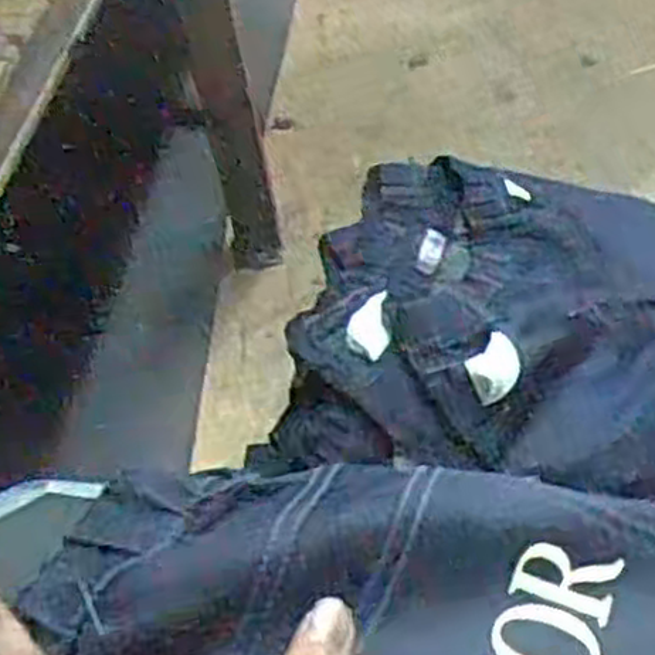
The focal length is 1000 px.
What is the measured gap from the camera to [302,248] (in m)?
1.69

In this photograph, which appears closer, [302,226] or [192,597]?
[192,597]

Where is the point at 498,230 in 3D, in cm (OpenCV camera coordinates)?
(16.7, -9.6, 97.1)

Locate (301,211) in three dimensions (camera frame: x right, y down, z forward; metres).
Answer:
(-0.044, -0.198, 1.699)

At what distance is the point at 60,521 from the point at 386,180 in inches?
26.38

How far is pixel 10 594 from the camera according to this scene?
0.39 metres

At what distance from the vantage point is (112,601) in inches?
15.14

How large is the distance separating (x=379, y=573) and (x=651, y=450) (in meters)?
0.65

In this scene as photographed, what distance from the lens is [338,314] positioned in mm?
933

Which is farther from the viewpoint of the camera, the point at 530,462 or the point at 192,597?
the point at 530,462

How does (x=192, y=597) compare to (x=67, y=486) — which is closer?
(x=192, y=597)

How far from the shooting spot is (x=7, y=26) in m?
0.71

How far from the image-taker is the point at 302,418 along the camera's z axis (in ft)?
3.00

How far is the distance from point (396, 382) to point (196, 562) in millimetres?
534

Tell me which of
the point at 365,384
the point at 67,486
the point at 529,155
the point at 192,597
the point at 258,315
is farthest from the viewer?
the point at 529,155

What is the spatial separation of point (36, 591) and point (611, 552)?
0.21m

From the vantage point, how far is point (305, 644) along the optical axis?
0.37m

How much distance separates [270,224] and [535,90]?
615mm

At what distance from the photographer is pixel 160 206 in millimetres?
1608

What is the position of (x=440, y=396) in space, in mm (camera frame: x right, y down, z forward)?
(103, 60, 932)

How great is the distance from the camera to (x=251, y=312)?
1595mm

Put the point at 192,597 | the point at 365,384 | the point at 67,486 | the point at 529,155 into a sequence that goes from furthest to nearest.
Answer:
the point at 529,155
the point at 365,384
the point at 67,486
the point at 192,597

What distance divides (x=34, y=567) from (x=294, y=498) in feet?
0.33
